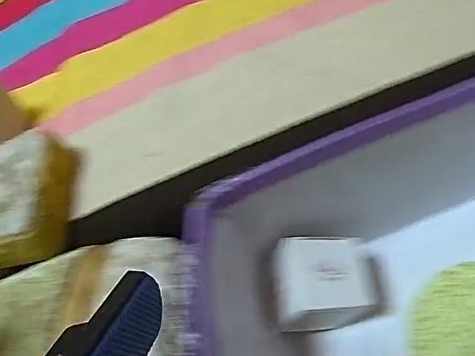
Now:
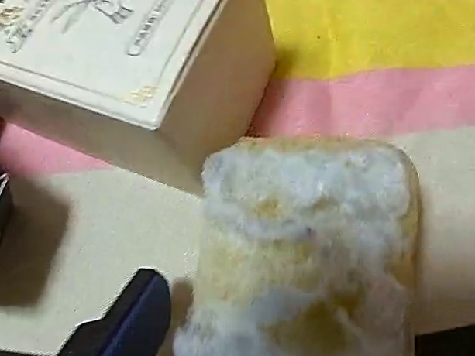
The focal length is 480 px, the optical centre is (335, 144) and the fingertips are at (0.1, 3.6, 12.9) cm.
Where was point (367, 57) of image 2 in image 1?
[69, 100]
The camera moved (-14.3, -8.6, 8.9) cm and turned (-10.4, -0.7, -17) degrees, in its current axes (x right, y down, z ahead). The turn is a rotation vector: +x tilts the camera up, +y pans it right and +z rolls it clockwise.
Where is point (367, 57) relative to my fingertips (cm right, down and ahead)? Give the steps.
Same point in image 1: (69, 100)
Lens distortion: too large to triangulate
Depth by eye ≈ 15.2 cm
Right of the camera = (x - centre x) * depth / focal length = (367 - 335) * 15.2 / 480 = 1.0 cm
Down from the camera = (y - centre y) * depth / focal length = (57 - 144) * 15.2 / 480 = -2.8 cm
Offset = (right, down, depth) - fingertips = (1.0, -2.8, 15.2) - (0.1, 3.6, 12.9) = (0.9, -6.4, 2.3) cm
Between the fingers? no
